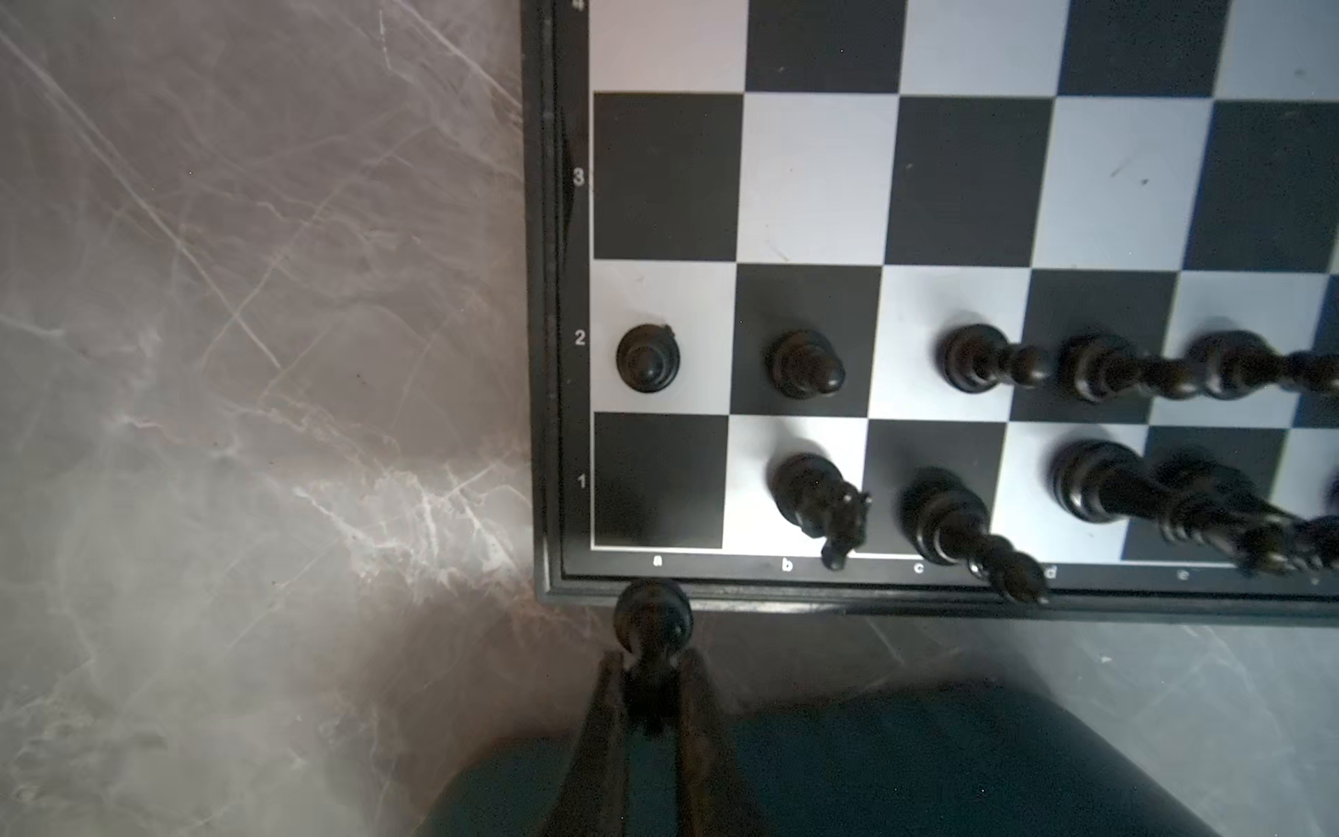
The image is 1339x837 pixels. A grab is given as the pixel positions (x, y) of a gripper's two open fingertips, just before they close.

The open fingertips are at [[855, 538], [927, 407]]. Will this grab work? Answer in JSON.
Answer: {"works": false, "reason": "slips"}

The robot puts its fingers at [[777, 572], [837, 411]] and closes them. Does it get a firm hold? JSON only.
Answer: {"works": true}

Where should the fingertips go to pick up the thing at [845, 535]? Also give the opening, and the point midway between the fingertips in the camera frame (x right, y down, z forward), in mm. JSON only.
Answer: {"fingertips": [[729, 448], [894, 551]], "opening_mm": 49, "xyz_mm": [40, 21, 117]}

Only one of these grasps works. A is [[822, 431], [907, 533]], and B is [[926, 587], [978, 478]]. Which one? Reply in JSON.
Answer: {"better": "B", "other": "finger_hits_object"}

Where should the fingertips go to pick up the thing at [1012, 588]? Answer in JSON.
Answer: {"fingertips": [[870, 528], [1044, 524]]}

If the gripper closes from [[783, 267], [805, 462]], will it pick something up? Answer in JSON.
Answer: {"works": false, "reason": "blocked"}

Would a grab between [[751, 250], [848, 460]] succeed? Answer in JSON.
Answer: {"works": false, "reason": "blocked"}

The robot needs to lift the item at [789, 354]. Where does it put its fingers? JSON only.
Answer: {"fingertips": [[703, 368], [897, 373]]}

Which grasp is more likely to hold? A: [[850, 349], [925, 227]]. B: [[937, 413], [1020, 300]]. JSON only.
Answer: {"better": "B", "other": "misses"}

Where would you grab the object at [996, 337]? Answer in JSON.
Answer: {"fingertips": [[966, 444], [992, 271]]}

